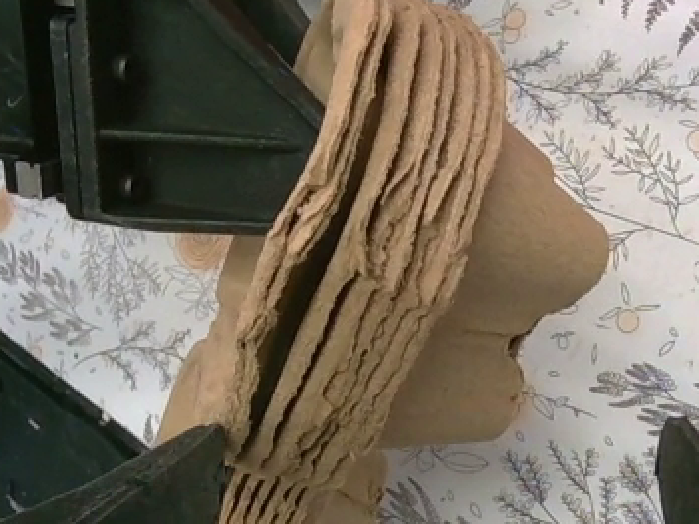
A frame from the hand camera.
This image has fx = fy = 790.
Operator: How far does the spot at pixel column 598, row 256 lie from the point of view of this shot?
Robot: 16.4 centimetres
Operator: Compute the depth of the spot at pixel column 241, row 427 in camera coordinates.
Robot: 15.2 centimetres
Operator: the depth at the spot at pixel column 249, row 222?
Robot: 21.1 centimetres
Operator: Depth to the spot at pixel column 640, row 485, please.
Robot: 28.5 centimetres
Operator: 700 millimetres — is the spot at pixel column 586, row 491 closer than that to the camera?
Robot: yes
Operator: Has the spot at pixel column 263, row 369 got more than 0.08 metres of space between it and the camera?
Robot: yes
